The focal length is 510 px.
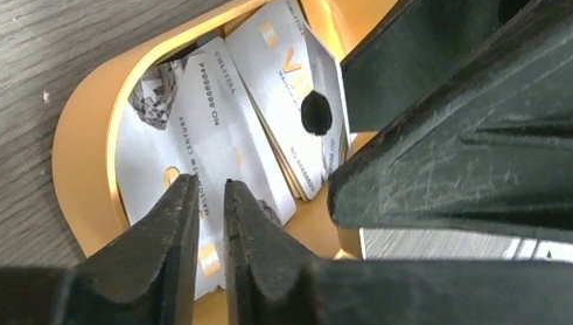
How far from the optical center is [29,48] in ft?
0.484

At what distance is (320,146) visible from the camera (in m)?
0.243

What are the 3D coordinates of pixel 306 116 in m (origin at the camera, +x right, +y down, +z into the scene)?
(0.006, -0.016, 0.177)

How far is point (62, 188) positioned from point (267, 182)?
0.308 ft

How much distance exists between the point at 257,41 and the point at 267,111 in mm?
30

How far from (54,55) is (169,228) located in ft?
0.291

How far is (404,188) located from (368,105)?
6.1 cm

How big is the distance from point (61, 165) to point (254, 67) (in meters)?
0.099

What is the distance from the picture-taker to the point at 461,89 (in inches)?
4.52

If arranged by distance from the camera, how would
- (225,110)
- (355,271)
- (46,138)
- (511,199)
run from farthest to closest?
(225,110) > (46,138) > (511,199) > (355,271)

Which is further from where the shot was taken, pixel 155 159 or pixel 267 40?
pixel 267 40

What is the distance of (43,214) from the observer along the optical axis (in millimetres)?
151

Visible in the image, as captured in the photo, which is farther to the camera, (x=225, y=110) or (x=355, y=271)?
(x=225, y=110)

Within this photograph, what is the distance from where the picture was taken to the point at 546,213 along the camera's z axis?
5.03 inches

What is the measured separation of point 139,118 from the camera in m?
0.166

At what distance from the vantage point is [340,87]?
0.571 ft

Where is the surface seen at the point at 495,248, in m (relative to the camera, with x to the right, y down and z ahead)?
(0.172, 0.070, 0.452)

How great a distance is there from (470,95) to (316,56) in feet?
0.454

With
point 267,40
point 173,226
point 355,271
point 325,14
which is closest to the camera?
point 355,271

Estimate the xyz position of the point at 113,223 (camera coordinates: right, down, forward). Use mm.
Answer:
(-45, 16, 126)

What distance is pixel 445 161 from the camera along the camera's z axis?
0.399ft

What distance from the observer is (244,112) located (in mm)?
206
